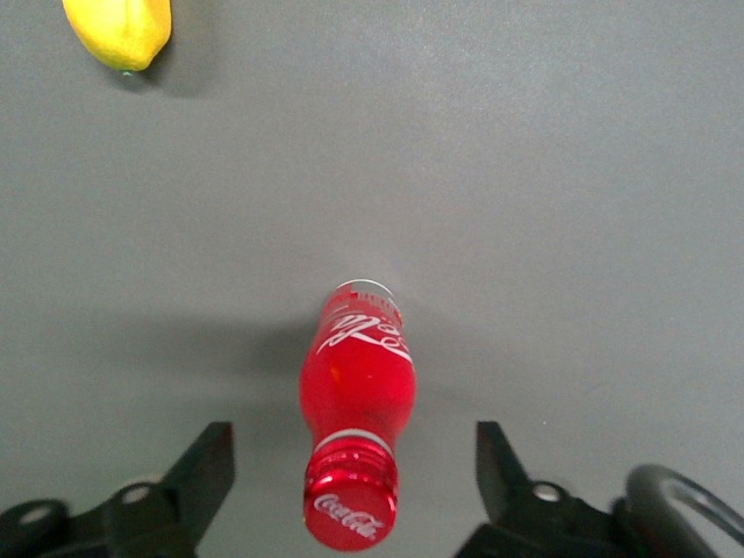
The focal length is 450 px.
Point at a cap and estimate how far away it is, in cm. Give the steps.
Position in the image: (350, 506)
Edges: (306, 494), (396, 494)
Size in the image = 396 - 306 = 90 px
Physical size ≈ 2.3 cm
Depth = focal length · physical size / size in the image = 450 · 2.3 / 90 = 11.5 cm
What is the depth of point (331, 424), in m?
0.139
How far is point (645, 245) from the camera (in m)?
0.301
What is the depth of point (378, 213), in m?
0.287
